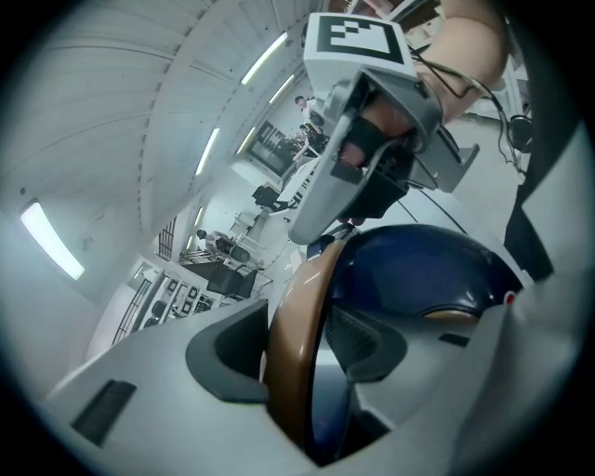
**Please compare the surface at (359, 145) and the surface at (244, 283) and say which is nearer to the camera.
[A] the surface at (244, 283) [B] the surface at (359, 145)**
B

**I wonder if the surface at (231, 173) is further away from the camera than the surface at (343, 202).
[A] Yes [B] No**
A

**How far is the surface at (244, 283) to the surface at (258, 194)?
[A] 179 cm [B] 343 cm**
A

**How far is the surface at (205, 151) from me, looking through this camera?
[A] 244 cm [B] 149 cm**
A

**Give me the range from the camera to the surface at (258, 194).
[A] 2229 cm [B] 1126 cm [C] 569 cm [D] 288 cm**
D

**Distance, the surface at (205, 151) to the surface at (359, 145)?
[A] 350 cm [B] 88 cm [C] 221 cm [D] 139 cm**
A

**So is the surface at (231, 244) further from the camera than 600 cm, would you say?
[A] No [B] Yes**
A

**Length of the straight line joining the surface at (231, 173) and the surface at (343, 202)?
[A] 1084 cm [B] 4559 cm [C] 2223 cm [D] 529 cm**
D

